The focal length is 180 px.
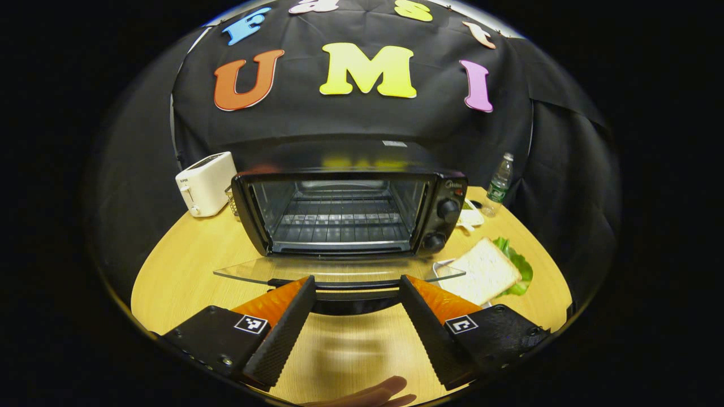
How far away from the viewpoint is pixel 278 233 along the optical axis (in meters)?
0.29

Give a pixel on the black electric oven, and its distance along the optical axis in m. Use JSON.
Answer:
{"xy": [447, 186], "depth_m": 0.214}

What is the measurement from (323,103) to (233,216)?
1.633 ft

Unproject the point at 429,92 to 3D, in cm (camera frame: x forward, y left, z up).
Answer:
(51.6, -26.3, 49.5)

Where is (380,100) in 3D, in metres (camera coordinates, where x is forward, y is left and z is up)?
(0.530, -0.072, 0.424)

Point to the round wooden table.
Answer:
[186,266]

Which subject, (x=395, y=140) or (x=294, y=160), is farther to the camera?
(x=395, y=140)

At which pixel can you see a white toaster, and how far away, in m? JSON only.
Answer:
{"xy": [206, 183], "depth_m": 0.345}

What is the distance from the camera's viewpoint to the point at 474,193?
565 millimetres

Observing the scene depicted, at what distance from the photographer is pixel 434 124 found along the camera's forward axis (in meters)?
0.59

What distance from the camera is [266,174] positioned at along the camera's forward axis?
0.20 meters

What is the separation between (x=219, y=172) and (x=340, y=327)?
53.6 cm

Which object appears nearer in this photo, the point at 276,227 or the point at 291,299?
the point at 291,299

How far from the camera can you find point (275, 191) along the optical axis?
0.29 meters

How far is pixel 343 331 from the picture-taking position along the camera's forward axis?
0.19 meters

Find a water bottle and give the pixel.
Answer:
(499, 182)

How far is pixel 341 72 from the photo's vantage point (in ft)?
1.50

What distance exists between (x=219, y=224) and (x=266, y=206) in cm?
26.4

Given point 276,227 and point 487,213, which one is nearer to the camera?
point 276,227

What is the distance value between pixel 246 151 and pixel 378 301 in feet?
2.26

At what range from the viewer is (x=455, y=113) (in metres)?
0.56
